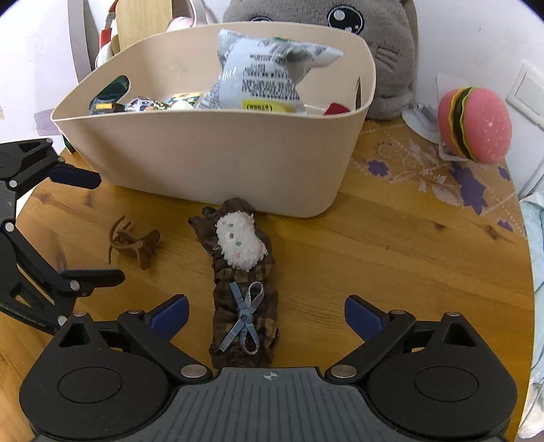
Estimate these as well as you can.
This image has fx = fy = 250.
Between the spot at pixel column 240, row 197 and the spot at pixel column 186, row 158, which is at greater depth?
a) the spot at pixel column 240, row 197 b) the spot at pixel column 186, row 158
a)

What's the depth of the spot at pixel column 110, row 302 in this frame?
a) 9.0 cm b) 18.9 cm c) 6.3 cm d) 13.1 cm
b)

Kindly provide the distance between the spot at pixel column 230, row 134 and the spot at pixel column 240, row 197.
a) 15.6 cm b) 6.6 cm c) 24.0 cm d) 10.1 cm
b)

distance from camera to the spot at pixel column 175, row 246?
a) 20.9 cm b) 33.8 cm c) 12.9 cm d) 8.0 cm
a)

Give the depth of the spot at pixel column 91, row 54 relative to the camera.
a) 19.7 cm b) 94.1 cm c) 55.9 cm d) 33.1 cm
d)

